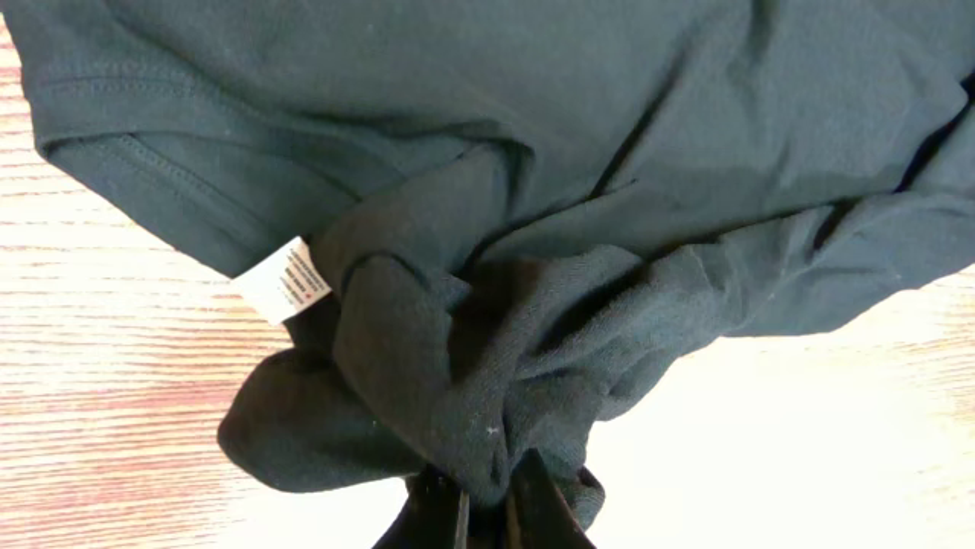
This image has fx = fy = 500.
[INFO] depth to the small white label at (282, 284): 19.7 cm
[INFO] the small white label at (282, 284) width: 3.0 cm
